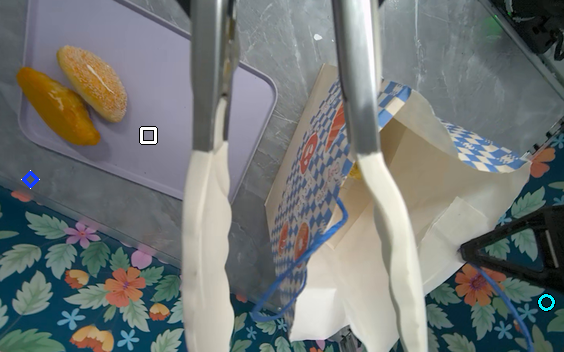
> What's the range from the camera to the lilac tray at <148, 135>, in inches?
18.4 inches
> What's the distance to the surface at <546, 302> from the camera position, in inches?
18.4 inches
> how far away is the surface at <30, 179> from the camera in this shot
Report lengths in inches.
19.4 inches
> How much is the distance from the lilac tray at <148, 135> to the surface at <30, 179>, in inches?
9.7 inches
